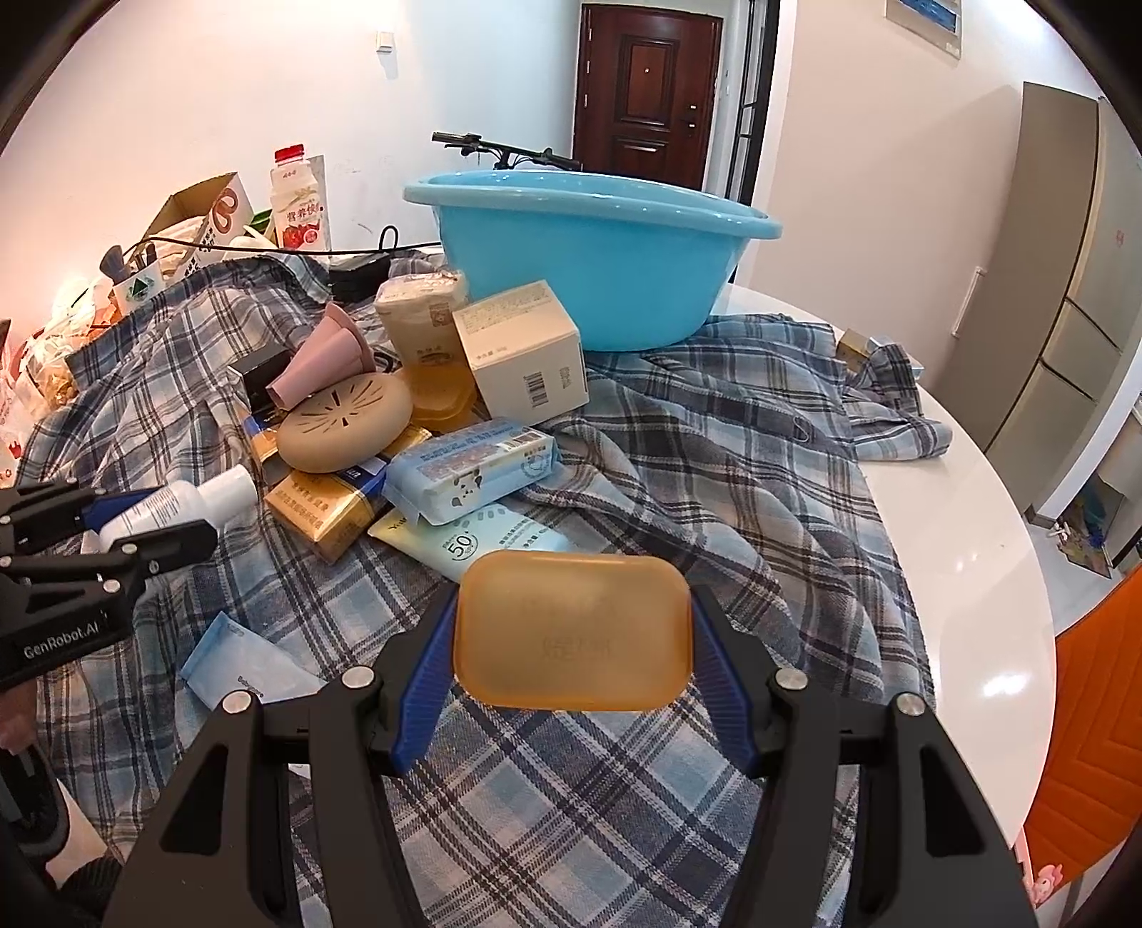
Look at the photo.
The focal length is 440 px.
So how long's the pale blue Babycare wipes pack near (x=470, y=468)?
0.08 meters
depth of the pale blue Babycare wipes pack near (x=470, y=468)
0.19 meters
